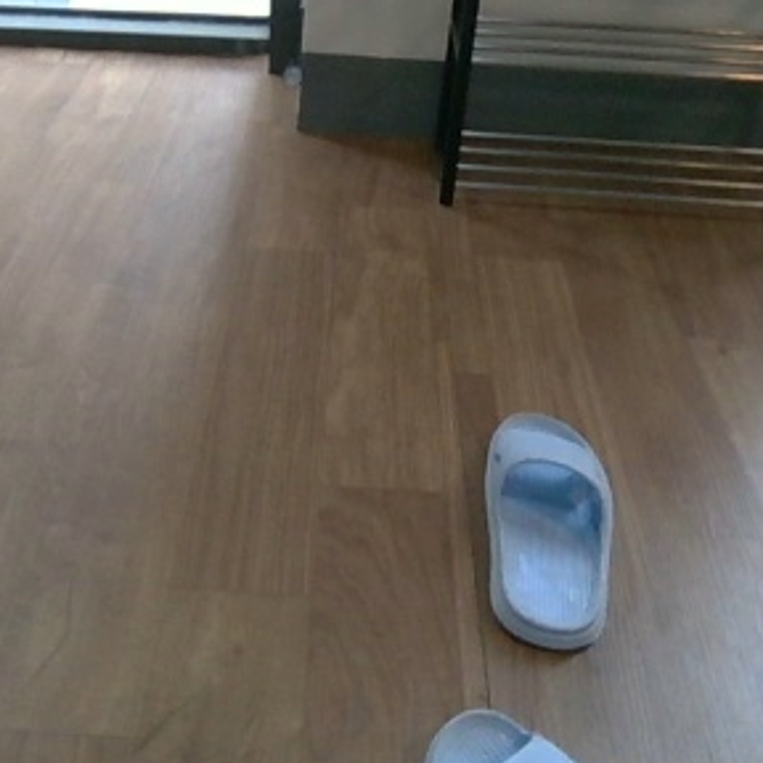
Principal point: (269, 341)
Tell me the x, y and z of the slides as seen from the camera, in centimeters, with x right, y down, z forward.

(21.3, 14.1, 80.4)

